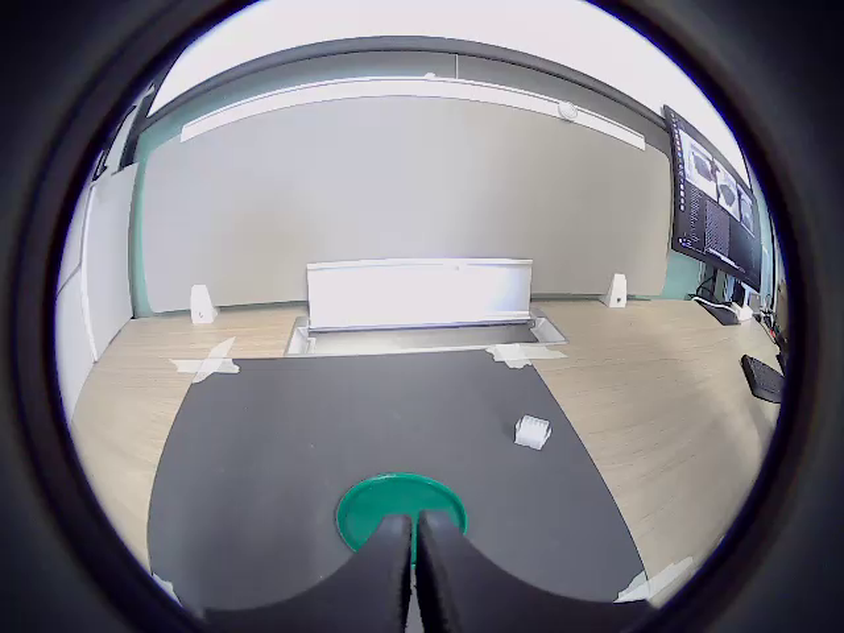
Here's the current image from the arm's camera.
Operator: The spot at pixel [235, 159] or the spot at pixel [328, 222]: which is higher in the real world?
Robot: the spot at pixel [235, 159]
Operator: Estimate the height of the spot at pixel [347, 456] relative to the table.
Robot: 0 mm
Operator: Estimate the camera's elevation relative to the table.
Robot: 219 mm
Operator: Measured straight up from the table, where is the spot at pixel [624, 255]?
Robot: 93 mm
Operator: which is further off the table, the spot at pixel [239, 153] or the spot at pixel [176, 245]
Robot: the spot at pixel [239, 153]
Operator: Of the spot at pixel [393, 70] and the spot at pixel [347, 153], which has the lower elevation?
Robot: the spot at pixel [347, 153]
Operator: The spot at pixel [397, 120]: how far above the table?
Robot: 274 mm
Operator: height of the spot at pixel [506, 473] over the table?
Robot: 0 mm
